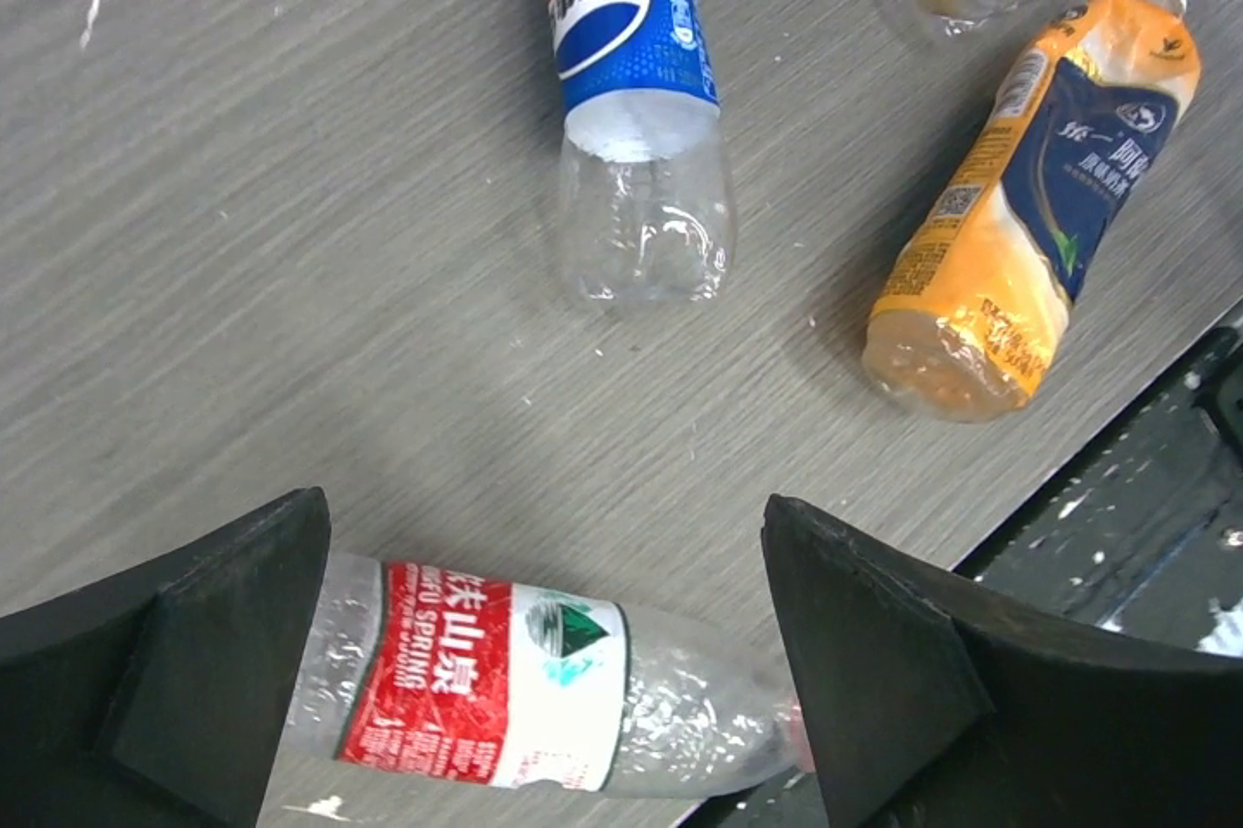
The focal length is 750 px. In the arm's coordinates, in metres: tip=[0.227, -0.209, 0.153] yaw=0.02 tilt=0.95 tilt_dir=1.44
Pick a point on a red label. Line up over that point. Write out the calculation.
Red label: at (425, 728)
Spot straight below the gripper: (470, 487)
Error right in the picture: about -0.018 m
Error up in the picture: about -0.069 m
Picture right, in the arm's axes = (cos(yaw), sin(yaw)) = (cos(0.02), sin(0.02)) = (1.000, 0.020)
Picture up, in the arm's axes = (-sin(yaw), cos(yaw)) = (-0.020, 1.000)
Move = error right * picture right + error up * picture up = -0.018 * (1.000, 0.020) + (-0.069) * (-0.020, 1.000) = (-0.017, -0.069) m
New position = tip + move = (0.227, -0.209) + (-0.017, -0.069) = (0.210, -0.278) m
Length of the move = sqrt((-0.017)^2 + (-0.069)^2) = 0.071 m
Lined up before the move (within 0.02 m)? 0.071 >= 0.02, so no
